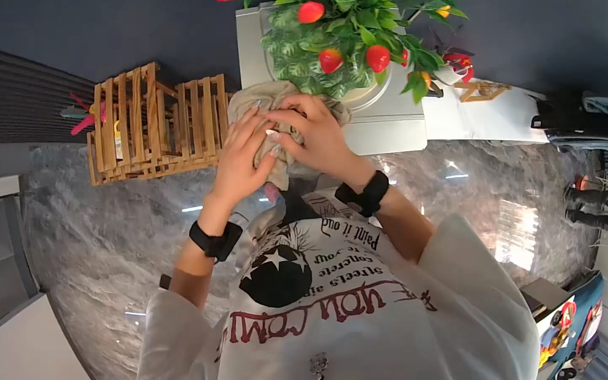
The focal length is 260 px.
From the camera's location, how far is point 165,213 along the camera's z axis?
1.295 metres

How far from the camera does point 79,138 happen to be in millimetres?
768

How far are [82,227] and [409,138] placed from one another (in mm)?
1903

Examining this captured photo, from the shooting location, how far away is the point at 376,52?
0.645ft

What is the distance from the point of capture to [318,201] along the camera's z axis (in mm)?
477

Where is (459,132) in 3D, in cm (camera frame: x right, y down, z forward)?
(60.5, -23.5, 86.7)

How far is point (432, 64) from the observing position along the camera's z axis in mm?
204

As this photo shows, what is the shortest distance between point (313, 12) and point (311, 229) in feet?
0.871

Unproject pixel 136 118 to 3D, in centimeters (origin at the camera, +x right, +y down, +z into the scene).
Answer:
(-40.2, -17.9, 51.4)

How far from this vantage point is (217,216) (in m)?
0.383

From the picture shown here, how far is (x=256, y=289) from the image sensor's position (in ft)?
0.834

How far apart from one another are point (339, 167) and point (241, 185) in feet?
0.484

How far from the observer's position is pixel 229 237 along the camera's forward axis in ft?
1.411

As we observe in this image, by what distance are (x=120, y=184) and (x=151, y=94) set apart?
0.976m

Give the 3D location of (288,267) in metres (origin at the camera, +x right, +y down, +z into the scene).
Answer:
(-0.018, 0.088, 0.289)

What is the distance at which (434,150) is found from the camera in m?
1.415
